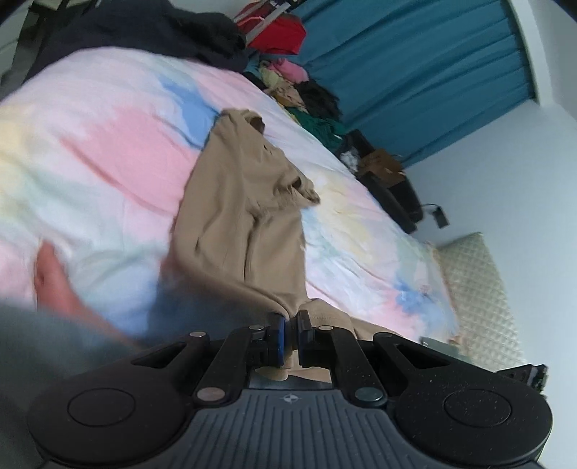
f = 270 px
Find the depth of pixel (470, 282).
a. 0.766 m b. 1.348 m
b
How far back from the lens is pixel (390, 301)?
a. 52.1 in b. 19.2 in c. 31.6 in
c
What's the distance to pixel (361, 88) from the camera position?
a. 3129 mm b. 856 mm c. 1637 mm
c
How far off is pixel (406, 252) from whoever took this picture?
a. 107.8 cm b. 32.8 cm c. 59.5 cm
a
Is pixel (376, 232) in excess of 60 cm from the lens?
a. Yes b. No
a
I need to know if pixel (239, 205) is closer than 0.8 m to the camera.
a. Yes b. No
a
